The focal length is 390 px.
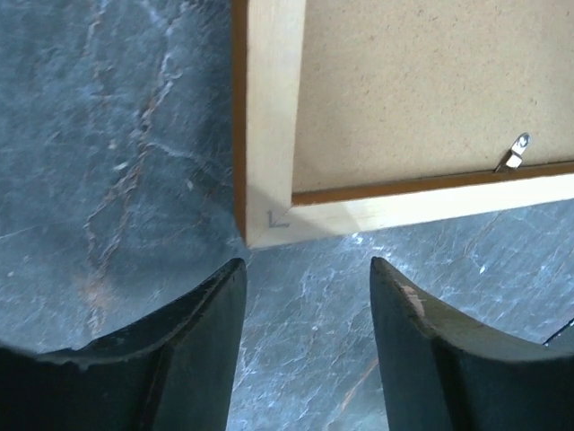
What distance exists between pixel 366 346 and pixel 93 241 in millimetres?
160

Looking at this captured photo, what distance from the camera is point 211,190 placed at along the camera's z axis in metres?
0.137

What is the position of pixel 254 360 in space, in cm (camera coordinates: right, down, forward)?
(-1.6, 7.3, 19.7)

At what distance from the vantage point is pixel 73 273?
0.137 meters

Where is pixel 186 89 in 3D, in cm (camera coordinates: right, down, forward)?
(-2.9, -3.7, 11.6)

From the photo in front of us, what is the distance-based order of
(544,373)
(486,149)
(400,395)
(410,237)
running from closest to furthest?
(544,373)
(400,395)
(486,149)
(410,237)

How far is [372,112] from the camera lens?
128mm

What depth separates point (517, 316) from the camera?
10.73 inches

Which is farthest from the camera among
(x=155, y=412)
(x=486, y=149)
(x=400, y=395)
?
(x=486, y=149)

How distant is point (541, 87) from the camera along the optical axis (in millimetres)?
146

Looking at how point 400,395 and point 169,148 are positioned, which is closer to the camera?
point 400,395

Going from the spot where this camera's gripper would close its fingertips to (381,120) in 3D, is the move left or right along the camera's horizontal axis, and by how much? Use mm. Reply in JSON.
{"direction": "right", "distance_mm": 25}

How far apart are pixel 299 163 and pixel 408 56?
0.049m

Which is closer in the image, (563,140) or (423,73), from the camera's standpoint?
(423,73)

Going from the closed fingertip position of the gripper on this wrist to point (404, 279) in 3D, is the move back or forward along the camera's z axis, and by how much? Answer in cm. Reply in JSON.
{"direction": "back", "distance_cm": 3.6}

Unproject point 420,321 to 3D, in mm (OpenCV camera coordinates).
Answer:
(29, 23, 84)

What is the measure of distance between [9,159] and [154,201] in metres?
0.040

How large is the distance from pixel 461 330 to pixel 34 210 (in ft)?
0.404

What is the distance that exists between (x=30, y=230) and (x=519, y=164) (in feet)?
0.622

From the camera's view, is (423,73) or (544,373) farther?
(423,73)

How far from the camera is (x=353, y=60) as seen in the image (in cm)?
11.7

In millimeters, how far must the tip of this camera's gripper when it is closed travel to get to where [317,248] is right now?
21

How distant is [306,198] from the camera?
13.3 centimetres

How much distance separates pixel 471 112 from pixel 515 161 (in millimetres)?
39

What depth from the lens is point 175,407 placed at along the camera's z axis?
70 mm

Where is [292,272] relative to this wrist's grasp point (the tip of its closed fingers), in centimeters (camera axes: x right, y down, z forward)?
(-0.5, 0.6, 2.3)

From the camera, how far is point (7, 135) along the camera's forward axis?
4.25 inches
